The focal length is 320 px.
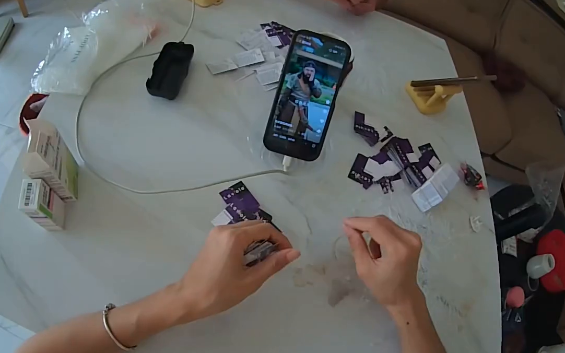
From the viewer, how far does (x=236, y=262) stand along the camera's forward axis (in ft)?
0.953

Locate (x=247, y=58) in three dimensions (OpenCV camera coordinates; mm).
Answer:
(-60, -199, 517)

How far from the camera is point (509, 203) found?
72.67 inches

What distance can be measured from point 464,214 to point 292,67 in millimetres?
382

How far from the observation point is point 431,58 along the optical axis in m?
0.677

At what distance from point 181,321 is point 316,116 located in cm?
29.9

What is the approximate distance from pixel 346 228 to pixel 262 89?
269 millimetres

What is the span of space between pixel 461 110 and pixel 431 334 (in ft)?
1.589

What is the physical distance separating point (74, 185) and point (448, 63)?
0.825 metres

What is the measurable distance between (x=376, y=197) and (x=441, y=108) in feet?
0.922

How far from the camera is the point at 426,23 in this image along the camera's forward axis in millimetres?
1330

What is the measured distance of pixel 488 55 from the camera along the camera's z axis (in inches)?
57.81

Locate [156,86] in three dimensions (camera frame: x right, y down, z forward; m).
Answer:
(-0.192, -0.134, 0.446)

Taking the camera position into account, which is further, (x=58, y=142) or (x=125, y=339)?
(x=58, y=142)

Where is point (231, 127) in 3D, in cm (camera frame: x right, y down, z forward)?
(-7.2, -7.0, 44.9)

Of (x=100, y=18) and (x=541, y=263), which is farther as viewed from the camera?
(x=541, y=263)

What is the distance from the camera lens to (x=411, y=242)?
0.311 m

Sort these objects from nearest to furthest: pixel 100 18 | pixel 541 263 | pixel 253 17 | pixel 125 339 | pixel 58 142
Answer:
pixel 125 339 < pixel 58 142 < pixel 100 18 < pixel 253 17 < pixel 541 263

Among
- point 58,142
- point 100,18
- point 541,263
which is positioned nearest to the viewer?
point 58,142

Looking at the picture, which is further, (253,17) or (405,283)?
(253,17)

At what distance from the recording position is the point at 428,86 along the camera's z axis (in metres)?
0.582

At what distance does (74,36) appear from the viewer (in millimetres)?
423

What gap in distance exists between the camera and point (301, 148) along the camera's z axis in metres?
0.434
